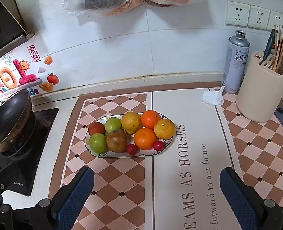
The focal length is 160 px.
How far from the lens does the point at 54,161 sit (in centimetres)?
49.5

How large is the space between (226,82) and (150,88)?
30.0cm

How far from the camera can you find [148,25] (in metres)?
0.48

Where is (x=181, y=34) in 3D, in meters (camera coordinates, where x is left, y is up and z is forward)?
(-0.130, 0.274, 0.494)

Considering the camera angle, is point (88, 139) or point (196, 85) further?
point (196, 85)

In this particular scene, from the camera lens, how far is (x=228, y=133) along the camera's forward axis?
0.46m

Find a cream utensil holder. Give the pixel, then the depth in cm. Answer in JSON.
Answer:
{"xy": [262, 91], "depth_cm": 37.8}

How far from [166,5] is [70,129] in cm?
53.3

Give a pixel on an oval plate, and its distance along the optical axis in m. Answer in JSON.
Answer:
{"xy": [90, 148], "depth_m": 0.473}

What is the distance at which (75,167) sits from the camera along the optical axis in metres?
0.47

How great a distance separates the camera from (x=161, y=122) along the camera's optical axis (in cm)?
43.0

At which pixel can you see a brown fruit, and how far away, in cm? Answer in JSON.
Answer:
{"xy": [116, 141], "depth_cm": 43.1}

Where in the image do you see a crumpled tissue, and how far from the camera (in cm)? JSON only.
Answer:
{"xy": [213, 98], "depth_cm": 54.7}

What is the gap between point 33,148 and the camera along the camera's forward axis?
542mm

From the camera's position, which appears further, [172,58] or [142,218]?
[172,58]

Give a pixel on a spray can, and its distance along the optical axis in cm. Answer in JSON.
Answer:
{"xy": [235, 62], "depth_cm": 46.3}

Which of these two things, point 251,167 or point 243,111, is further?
point 243,111

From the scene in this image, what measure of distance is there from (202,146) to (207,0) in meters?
0.46

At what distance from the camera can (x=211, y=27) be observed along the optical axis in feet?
1.50

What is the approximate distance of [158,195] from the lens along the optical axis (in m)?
0.38

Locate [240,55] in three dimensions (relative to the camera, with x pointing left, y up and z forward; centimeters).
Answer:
(-31.7, 20.1, 43.5)

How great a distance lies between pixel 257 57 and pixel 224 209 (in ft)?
1.46
